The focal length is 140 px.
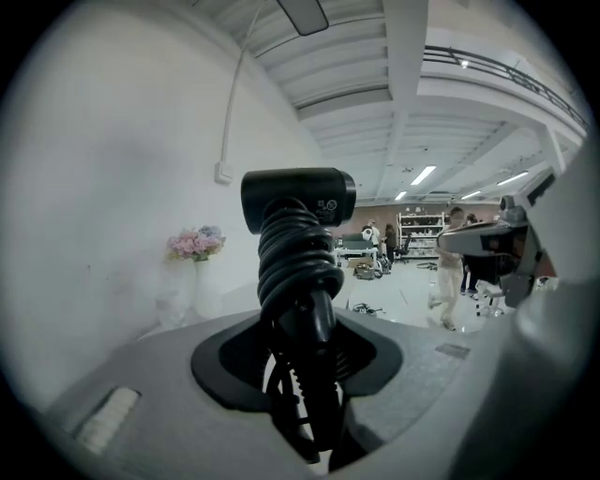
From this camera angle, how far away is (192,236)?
14.92 inches

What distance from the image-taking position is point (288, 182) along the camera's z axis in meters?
0.127

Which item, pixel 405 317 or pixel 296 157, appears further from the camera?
pixel 405 317

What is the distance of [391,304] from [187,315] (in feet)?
9.631

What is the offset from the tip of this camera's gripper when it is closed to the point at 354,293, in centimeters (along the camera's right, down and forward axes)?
(121.1, 114.7, 268.5)

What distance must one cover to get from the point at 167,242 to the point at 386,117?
262.1 centimetres

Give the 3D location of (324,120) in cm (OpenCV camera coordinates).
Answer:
(37.8, -165.1, 163.1)

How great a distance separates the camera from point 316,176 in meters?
0.131

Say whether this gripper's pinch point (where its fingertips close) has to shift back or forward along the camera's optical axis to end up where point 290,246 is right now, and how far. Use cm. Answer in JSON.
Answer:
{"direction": "back", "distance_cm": 1.9}

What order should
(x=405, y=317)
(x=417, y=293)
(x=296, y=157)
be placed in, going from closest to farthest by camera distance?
(x=296, y=157) < (x=405, y=317) < (x=417, y=293)

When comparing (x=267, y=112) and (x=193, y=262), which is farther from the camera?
(x=267, y=112)

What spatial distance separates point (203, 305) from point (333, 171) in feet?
1.798

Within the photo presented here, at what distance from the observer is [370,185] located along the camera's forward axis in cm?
426.9

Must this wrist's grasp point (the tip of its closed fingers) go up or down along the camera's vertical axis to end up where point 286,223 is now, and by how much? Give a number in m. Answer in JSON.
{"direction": "up", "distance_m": 0.064}

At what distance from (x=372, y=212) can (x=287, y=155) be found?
549.7cm

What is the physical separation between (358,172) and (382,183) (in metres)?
1.116

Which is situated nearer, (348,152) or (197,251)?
(197,251)

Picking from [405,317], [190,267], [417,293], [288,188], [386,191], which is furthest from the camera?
[386,191]

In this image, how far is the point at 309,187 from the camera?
129 mm

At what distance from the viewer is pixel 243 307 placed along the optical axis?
0.506 m

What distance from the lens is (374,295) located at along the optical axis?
2.605m

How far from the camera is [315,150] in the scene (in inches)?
80.44

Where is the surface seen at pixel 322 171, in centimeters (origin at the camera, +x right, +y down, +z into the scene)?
(2.4, -6.8, 13.4)

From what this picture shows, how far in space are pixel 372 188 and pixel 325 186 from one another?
5523 mm

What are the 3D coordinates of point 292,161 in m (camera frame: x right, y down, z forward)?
(-0.049, -0.764, 1.314)

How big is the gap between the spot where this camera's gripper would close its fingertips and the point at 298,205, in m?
0.084

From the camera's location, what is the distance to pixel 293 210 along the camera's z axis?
0.373 feet
